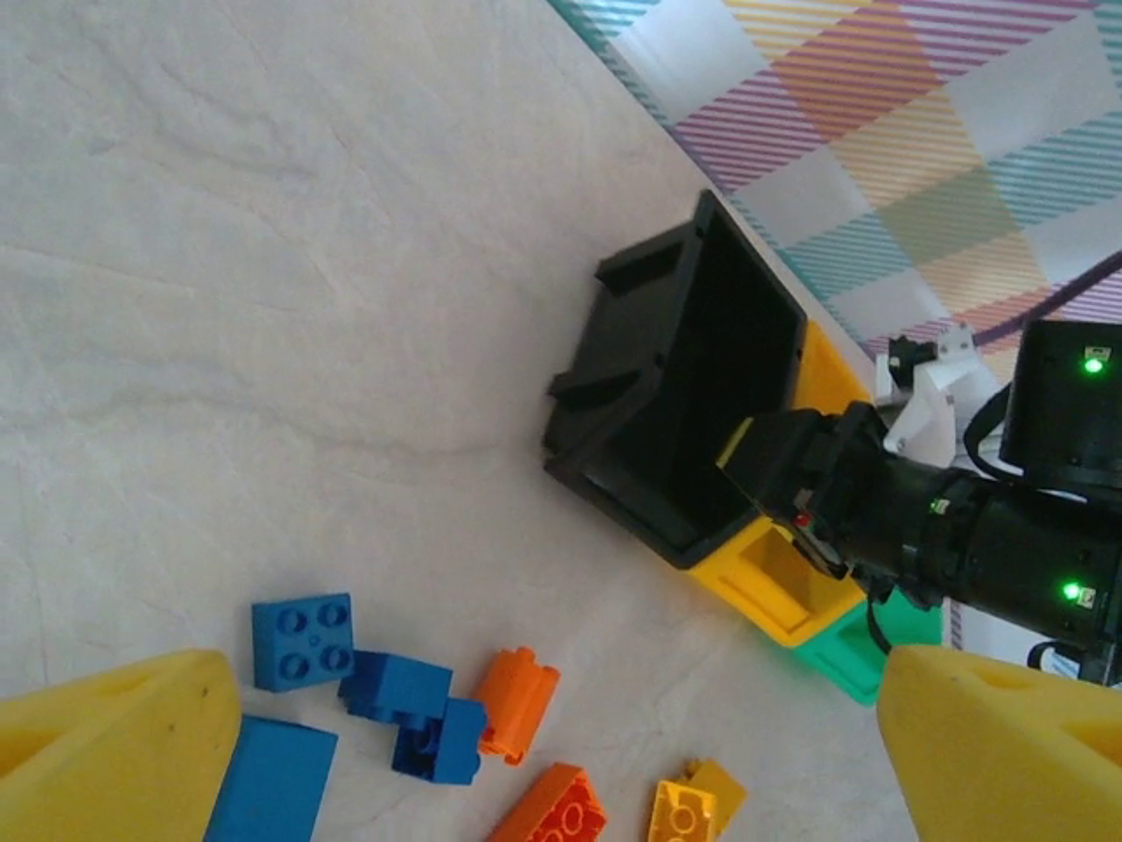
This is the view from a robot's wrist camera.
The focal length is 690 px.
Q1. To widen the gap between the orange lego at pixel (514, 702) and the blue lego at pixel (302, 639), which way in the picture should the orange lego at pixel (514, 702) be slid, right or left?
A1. Right.

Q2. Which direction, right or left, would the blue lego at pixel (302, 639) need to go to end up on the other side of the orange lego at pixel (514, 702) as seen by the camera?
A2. Right.

